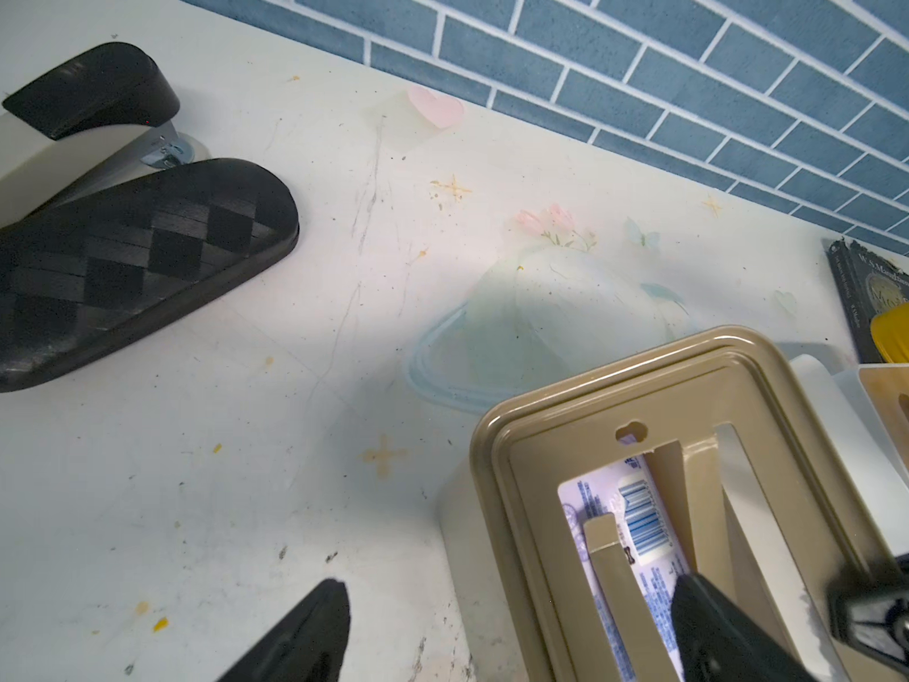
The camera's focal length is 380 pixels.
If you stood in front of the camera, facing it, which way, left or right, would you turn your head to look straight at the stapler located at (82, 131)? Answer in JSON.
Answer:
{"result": "right"}
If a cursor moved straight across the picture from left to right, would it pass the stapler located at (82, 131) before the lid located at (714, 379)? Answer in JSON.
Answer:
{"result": "yes"}
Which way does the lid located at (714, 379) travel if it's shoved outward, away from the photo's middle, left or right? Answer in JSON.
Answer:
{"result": "right"}
